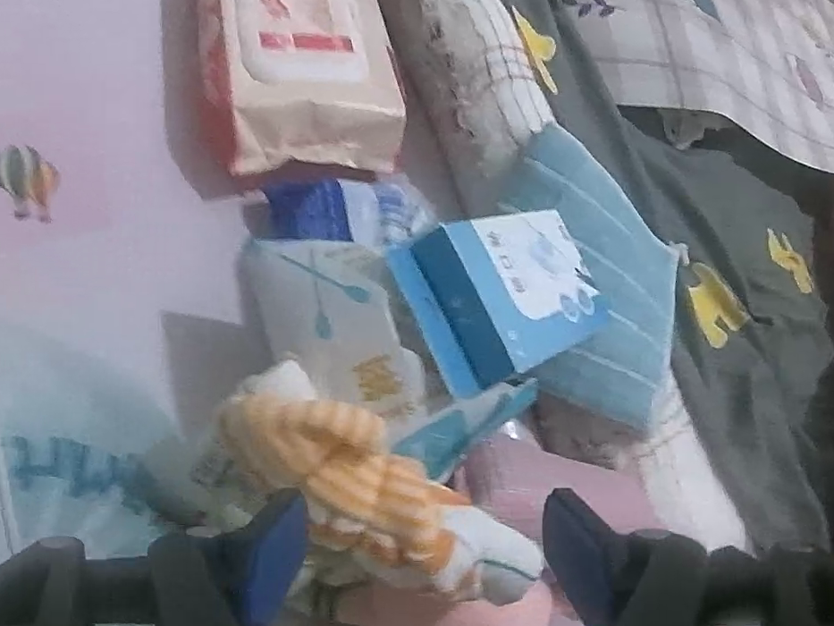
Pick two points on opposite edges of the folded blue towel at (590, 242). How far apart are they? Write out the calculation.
Physical span ≈ 17.3 cm
Endpoints: (565, 130), (631, 427)
Span in the image = √((631 - 565)² + (427 - 130)²) = 304 px
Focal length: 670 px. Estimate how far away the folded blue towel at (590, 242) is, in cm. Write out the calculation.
Depth = focal length · physical span / span in the image = 670 · 17.3 / 304 = 38.1 cm
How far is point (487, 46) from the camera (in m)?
0.378
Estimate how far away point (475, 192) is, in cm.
39.2
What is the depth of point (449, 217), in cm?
41.0
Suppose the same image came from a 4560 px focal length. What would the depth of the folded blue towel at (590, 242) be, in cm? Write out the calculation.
Depth = focal length · physical span / span in the image = 4560 · 17.3 / 304 = 259.5 cm
